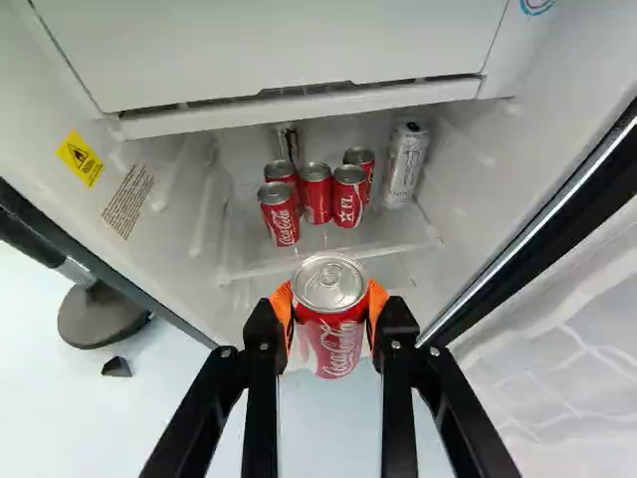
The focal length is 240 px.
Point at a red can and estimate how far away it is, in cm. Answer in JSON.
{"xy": [277, 206], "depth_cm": 35.2}
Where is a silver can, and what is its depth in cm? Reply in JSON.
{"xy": [410, 134], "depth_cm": 35.8}
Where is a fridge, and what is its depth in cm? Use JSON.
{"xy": [142, 107], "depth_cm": 18.7}
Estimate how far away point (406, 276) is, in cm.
56.0
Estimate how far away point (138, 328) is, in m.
0.678
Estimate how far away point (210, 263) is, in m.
0.370
